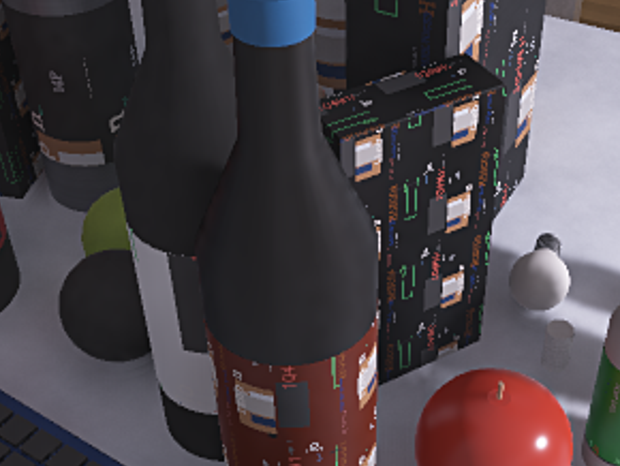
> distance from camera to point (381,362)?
62.0 cm.
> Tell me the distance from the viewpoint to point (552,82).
88.3 cm.
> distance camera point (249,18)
37.1 cm.
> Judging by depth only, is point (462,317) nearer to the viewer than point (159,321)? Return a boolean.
False
